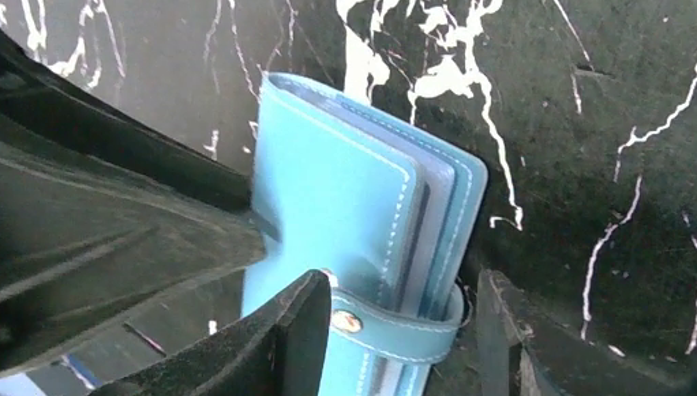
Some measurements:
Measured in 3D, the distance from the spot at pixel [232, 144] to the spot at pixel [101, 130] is 55 mm.
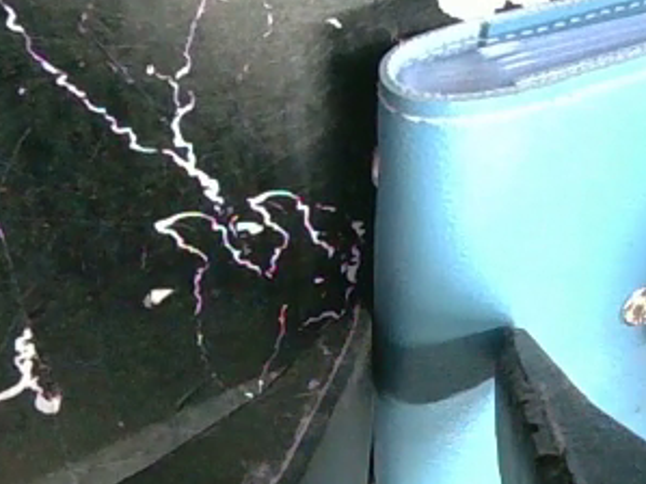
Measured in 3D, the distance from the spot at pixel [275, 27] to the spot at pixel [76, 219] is 34 mm.
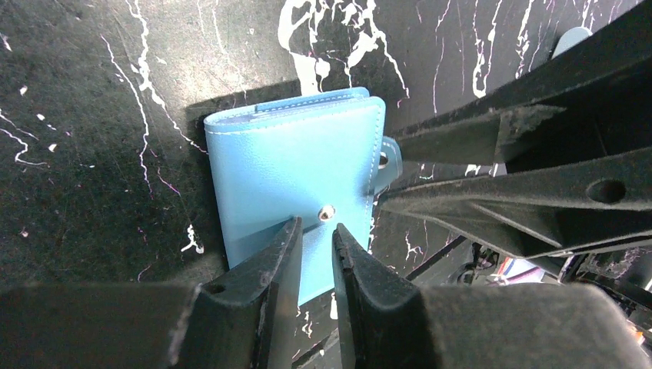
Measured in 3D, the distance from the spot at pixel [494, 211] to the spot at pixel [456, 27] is 111 mm.
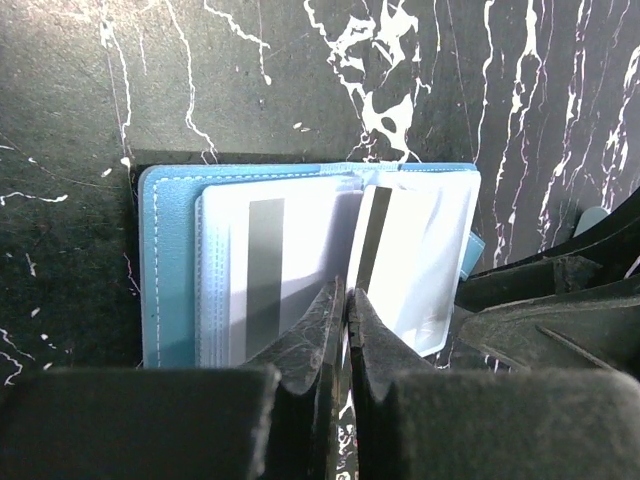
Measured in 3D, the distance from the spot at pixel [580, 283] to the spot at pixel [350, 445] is 148 mm.
